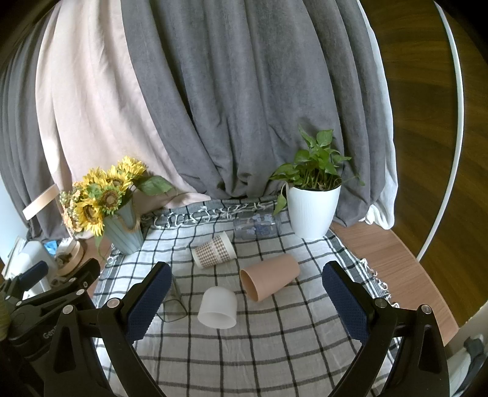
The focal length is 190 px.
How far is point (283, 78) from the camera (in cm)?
39.9
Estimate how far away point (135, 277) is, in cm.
42.0
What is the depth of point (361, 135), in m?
0.361
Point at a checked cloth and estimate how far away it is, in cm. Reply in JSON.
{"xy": [288, 344], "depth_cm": 26.3}
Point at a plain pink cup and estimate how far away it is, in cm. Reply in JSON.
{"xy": [263, 279], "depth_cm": 32.4}
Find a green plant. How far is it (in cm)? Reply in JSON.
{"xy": [322, 178], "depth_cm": 43.2}
